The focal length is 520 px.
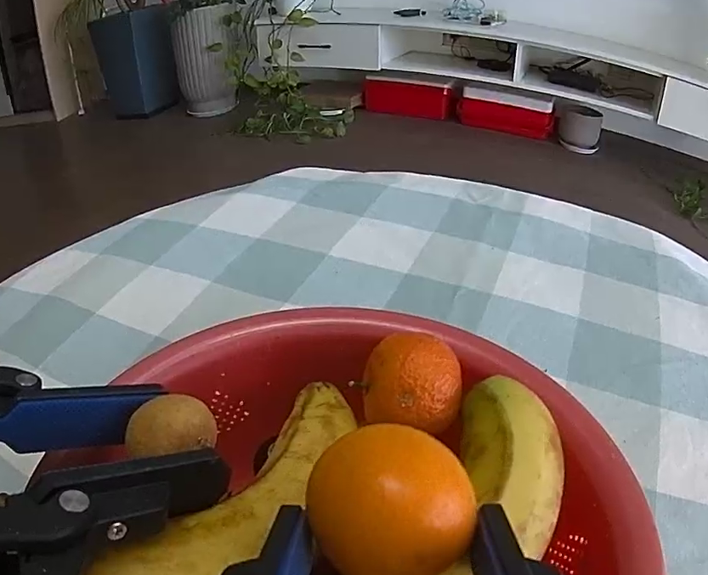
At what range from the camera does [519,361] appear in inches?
6.99

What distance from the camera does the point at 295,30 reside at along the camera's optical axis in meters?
1.815

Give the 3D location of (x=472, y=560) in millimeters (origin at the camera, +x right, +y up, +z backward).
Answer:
(26, -60, -102)

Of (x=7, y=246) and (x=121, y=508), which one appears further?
(x=7, y=246)

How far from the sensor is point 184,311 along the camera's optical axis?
0.294 meters

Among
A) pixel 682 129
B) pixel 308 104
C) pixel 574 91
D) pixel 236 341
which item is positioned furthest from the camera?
pixel 308 104

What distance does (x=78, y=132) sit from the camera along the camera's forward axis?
91.20 inches

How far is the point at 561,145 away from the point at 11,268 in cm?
191.3

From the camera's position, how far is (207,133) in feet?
6.546

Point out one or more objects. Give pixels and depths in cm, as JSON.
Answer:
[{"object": "tangerine", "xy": [413, 385], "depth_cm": 15.8}, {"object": "orange", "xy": [392, 505], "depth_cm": 9.5}]

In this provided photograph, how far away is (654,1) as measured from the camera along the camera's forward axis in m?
1.496

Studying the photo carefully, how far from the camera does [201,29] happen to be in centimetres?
191.1

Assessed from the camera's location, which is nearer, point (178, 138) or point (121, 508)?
point (121, 508)

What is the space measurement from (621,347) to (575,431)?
0.444 feet

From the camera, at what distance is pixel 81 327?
284 millimetres

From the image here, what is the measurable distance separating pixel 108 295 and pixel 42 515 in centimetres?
24.8

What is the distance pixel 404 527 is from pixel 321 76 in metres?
2.237

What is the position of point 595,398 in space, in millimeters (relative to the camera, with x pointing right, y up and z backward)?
(119, -52, -233)
